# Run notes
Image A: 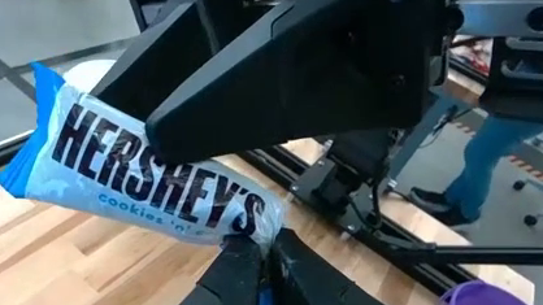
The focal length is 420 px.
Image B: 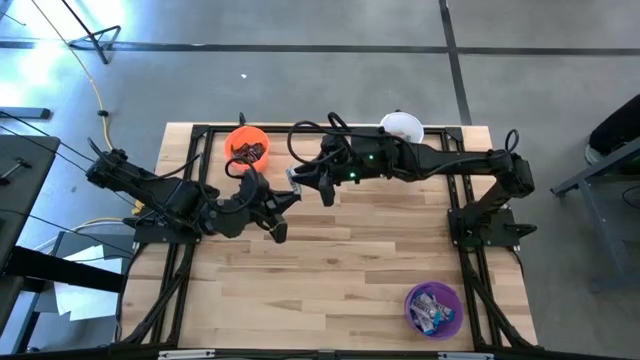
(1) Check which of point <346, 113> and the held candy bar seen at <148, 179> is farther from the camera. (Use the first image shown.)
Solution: Point <346, 113>
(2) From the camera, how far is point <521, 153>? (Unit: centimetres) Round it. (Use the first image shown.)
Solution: 356 centimeters
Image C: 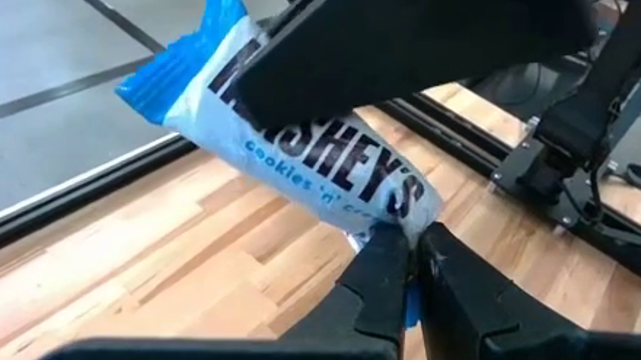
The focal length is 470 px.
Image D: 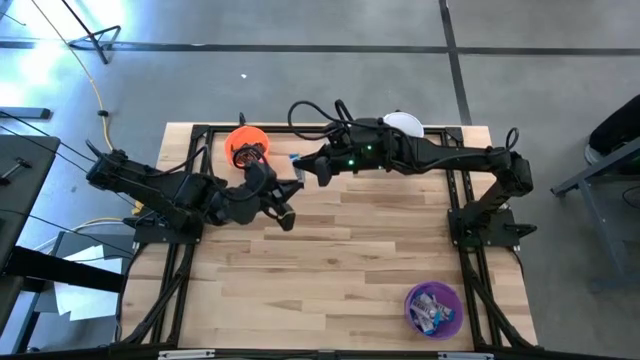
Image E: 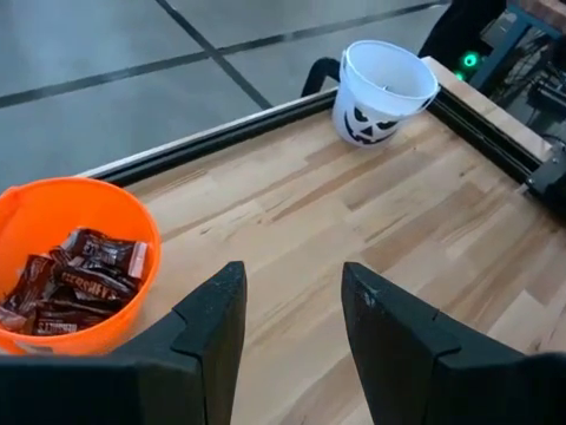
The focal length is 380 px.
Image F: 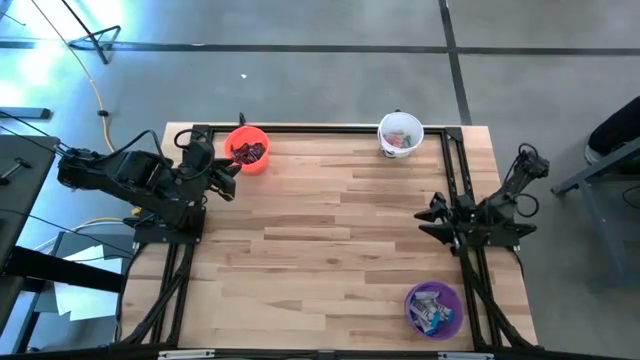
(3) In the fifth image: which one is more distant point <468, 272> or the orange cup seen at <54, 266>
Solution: Point <468, 272>
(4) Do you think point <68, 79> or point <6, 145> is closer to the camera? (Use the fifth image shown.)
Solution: Point <6, 145>
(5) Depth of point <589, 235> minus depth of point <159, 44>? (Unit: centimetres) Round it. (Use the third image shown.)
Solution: -174 centimeters
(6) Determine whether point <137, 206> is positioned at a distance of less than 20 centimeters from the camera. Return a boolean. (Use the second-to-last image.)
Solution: False
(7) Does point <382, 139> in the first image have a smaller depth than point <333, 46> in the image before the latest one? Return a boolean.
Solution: True
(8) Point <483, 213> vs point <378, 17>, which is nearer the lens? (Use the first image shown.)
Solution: Point <378, 17>
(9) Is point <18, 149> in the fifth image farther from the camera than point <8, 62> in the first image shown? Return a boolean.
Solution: False
